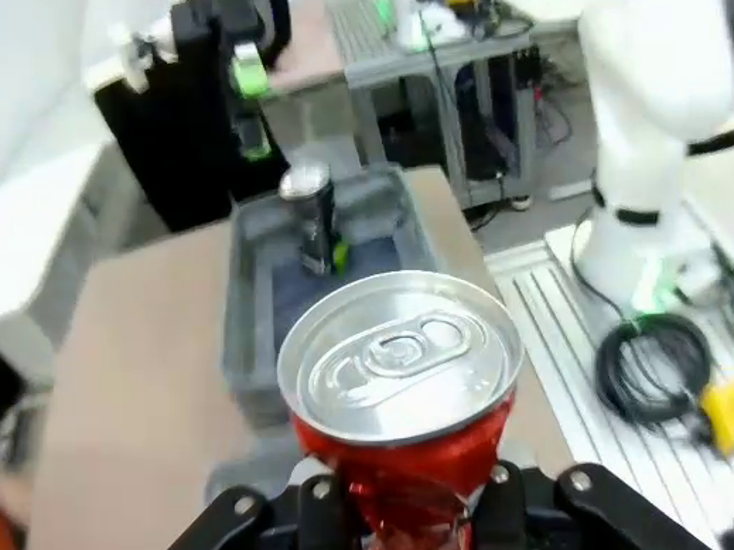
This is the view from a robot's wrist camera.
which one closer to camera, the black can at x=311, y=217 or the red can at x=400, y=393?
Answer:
the red can
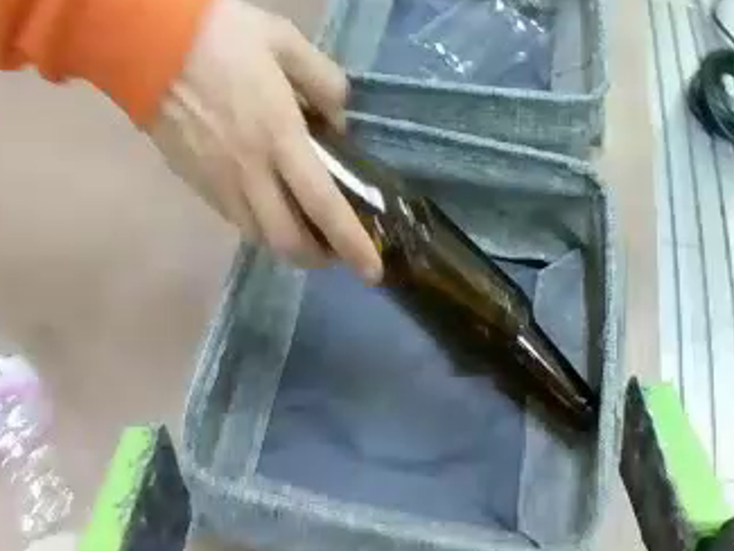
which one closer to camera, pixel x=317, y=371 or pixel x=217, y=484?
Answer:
pixel x=217, y=484
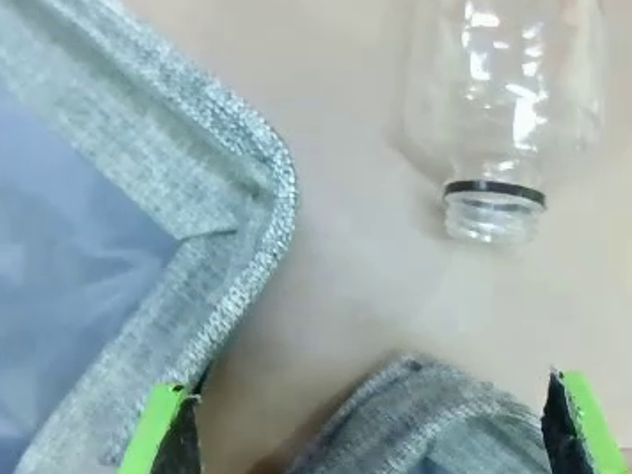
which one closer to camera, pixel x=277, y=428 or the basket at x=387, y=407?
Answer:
the basket at x=387, y=407
